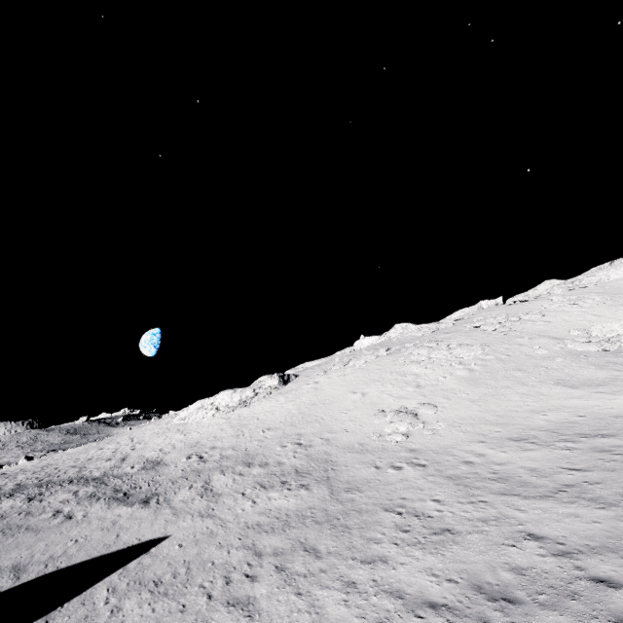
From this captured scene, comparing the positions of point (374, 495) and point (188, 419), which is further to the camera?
point (188, 419)

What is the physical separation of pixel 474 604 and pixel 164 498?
15.7 m

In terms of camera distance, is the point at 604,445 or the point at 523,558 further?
the point at 604,445

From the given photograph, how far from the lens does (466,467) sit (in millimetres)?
14039

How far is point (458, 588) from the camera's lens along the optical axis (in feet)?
25.4

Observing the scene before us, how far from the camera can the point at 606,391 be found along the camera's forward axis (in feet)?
59.5

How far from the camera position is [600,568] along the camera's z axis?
736 cm

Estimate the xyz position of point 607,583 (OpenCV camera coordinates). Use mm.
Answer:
(6568, 6029, 6902)

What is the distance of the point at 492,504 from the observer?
10.9 metres

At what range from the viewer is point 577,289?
152 ft

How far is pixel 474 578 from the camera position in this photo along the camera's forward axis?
7.92 metres

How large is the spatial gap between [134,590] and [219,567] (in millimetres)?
2663

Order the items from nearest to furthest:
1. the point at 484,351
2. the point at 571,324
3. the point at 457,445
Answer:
the point at 457,445 < the point at 484,351 < the point at 571,324

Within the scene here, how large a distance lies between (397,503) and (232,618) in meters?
6.88

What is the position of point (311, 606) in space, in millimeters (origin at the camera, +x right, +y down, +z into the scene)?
(13, 7758, 8180)

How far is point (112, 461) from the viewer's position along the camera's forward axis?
27.1m

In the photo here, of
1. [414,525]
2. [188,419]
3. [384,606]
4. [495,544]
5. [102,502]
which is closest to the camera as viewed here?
[384,606]

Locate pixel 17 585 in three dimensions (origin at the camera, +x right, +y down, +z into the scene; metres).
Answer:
(-10.60, 9.86, 11.21)

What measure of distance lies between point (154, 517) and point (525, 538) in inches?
607

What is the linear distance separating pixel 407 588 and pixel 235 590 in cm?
510

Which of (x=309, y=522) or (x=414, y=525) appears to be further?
(x=309, y=522)

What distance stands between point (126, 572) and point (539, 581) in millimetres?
12947

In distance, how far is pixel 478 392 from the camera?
22.2 m
